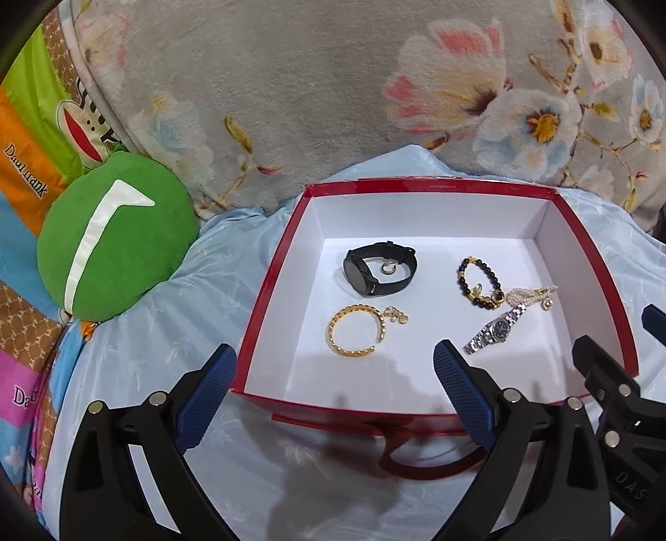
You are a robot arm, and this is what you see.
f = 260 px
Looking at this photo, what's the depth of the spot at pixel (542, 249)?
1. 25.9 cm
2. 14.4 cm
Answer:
1
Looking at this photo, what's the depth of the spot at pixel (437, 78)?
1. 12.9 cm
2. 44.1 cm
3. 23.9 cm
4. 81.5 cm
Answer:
3
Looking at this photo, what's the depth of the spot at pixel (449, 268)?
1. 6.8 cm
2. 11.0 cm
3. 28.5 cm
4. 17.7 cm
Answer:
3
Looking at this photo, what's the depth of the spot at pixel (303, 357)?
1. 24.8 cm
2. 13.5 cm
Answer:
1
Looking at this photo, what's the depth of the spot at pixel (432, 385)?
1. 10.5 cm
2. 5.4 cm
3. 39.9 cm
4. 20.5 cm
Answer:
4
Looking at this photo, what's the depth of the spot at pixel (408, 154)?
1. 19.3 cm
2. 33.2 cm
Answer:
2
